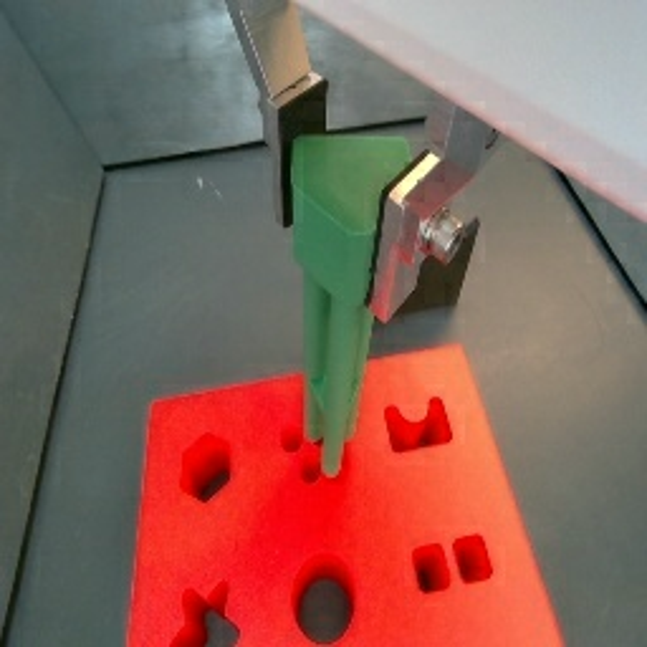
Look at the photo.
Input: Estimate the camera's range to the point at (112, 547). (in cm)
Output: 28.1 cm.
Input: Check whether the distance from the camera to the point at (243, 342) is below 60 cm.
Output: Yep.
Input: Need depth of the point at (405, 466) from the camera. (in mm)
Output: 251 mm.
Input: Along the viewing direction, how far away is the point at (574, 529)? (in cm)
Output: 27.8 cm.
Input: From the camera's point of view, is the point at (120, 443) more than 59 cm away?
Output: Nope.
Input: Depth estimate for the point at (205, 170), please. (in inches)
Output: 19.0 in.
